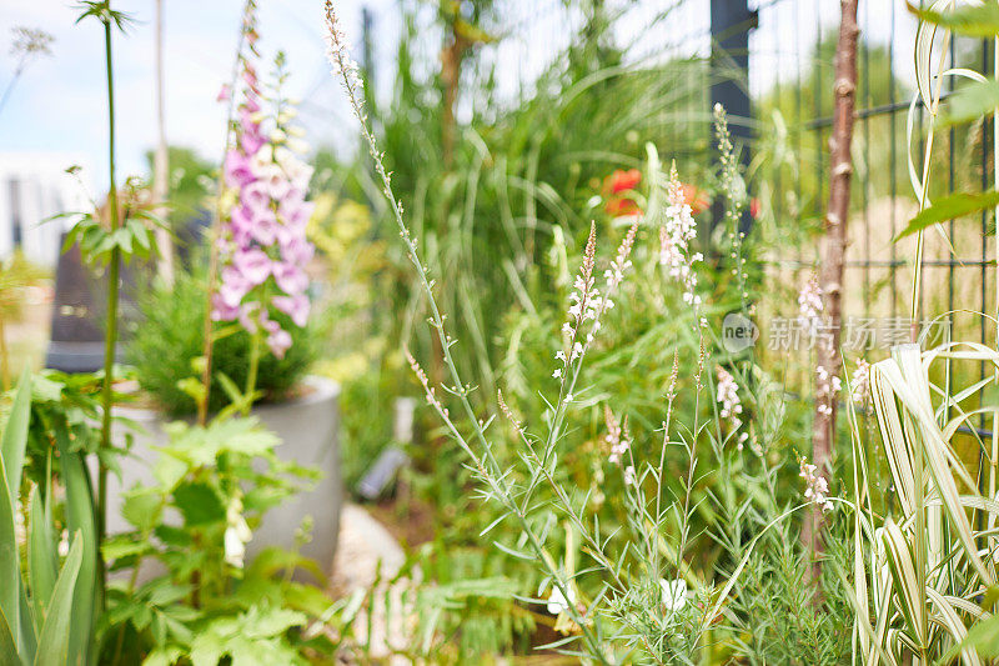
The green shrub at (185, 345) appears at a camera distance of 142.4 centimeters.
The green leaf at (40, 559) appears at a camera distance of 94.1 centimeters.
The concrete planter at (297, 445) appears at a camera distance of 150.6 centimeters.
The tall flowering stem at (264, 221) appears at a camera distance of 125.6 centimeters.
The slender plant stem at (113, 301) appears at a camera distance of 101.4 centimeters.
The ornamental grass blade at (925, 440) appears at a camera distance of 69.1 centimeters.
